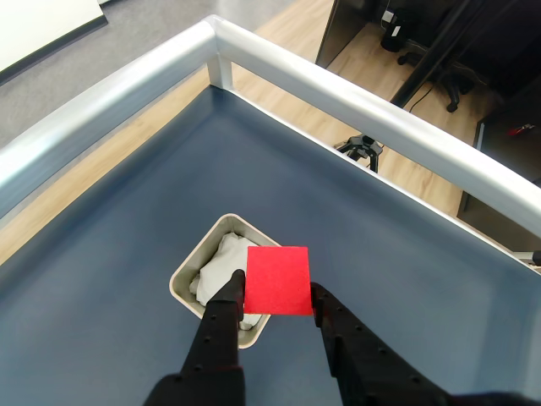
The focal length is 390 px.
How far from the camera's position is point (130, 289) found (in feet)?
0.892

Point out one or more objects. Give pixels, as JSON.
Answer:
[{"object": "silver metal rail", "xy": [338, 92]}, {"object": "red cube", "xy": [277, 280]}, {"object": "box", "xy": [188, 274]}]

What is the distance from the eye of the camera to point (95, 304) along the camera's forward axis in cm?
26.2

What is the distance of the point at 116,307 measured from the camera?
0.865 ft

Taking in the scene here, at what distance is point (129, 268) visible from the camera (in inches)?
11.04

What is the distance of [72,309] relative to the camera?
256 millimetres

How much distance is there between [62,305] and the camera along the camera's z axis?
0.839 feet
